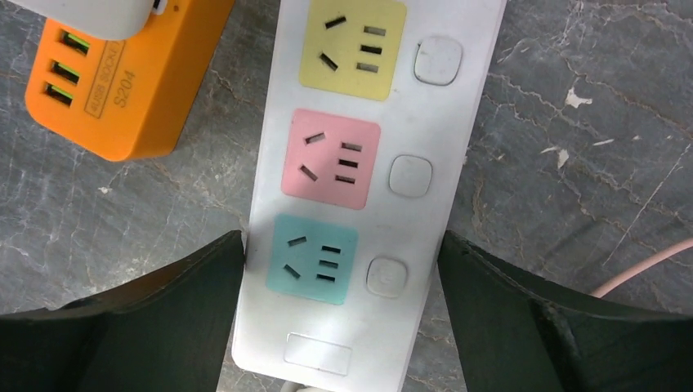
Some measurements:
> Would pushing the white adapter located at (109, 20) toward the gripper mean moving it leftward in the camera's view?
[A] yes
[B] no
B
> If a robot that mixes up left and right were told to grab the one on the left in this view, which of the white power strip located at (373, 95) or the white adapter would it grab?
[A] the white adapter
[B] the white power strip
B
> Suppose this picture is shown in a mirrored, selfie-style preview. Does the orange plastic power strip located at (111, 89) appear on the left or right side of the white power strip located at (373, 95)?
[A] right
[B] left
A
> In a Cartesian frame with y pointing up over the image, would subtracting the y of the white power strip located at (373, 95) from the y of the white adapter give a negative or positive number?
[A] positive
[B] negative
A
